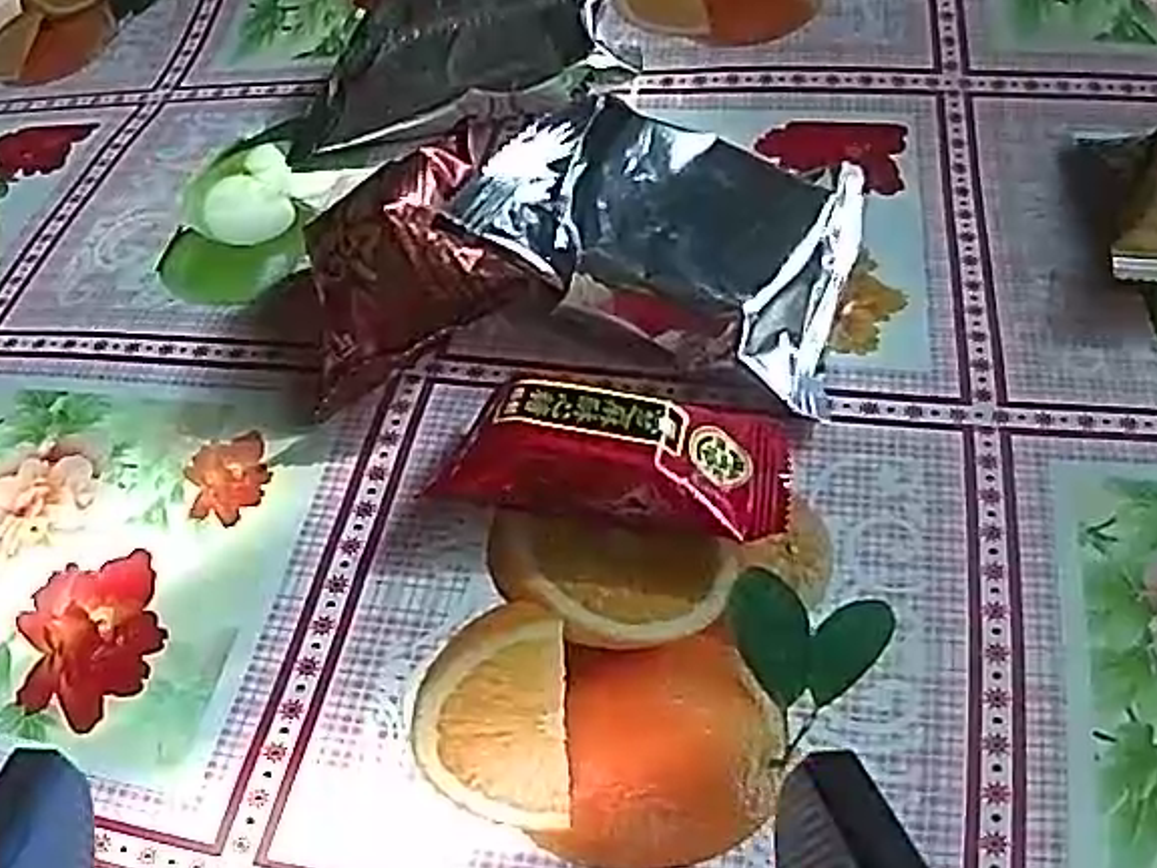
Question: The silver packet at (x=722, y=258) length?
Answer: 8.7 centimeters.

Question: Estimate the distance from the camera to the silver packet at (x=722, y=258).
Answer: 25.2 centimeters.

